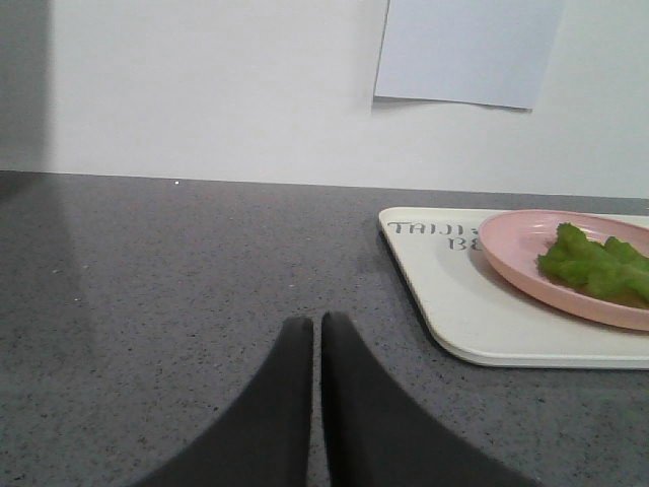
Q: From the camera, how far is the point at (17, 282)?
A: Around 37.6 centimeters.
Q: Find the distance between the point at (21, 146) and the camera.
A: Around 63.8 centimeters.
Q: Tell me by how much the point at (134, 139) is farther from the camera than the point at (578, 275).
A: Around 24.2 centimeters.
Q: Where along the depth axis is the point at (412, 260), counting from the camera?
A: Around 45.5 centimeters.
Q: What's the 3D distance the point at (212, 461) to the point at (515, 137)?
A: Around 68.4 centimeters.
